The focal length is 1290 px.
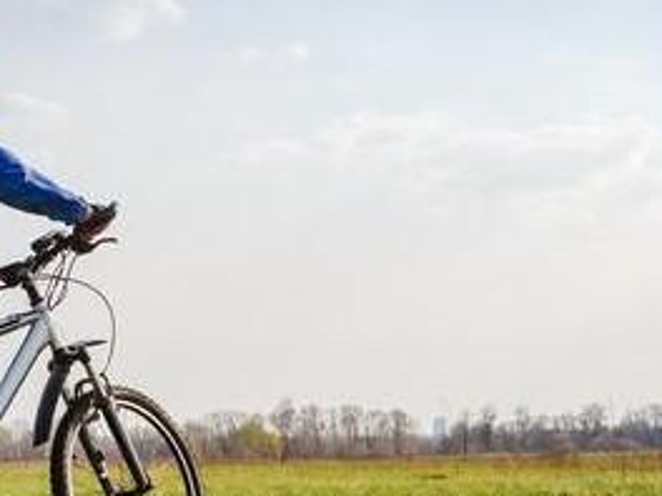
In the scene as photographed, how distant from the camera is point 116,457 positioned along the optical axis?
7203mm

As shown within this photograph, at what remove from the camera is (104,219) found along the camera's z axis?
6.63m

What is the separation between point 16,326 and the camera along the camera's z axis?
6.79 metres

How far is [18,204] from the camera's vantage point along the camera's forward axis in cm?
631

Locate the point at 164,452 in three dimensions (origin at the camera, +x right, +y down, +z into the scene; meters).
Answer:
(-0.95, 1.16, 7.34)

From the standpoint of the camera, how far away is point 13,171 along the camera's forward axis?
6.24 meters

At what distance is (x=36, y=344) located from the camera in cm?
689

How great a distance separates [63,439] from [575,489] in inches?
271

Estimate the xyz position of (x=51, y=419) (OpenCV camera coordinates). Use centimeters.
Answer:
(-150, 92, 688)

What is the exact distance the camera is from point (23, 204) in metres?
6.31

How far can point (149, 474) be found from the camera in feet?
23.8

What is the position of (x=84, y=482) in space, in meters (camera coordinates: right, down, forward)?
(-1.33, 1.26, 6.96)

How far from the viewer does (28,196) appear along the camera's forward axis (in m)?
6.31
